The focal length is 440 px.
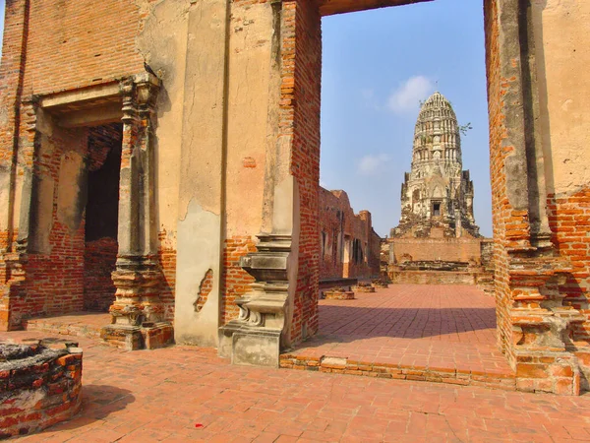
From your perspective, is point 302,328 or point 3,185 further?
point 3,185

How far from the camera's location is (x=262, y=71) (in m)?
6.58

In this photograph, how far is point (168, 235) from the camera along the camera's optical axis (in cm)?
708

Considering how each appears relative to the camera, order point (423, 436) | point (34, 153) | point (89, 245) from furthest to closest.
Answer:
point (89, 245)
point (34, 153)
point (423, 436)

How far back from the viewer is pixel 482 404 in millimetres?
4188

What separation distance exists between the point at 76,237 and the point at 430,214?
45780 mm

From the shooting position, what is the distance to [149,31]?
7492 mm

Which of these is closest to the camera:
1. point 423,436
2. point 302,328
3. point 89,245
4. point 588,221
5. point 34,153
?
point 423,436

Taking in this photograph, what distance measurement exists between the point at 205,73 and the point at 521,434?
245 inches

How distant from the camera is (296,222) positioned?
623 cm

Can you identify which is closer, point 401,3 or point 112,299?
point 401,3

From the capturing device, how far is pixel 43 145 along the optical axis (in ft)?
27.9

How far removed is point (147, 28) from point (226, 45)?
1.71 meters

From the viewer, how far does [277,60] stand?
20.9 feet

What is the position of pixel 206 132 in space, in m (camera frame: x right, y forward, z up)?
(-1.39, 6.79, 1.39)

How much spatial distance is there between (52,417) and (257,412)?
1.76 metres

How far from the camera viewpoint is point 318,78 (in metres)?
7.33

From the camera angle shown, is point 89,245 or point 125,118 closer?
point 125,118

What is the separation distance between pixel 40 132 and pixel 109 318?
383 centimetres

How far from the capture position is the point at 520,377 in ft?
15.0

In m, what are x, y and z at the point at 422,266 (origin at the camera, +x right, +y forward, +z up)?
(8.42, 28.80, -2.96)

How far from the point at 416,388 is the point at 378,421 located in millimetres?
1040

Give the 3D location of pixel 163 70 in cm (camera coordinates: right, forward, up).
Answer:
(-221, 732, 254)
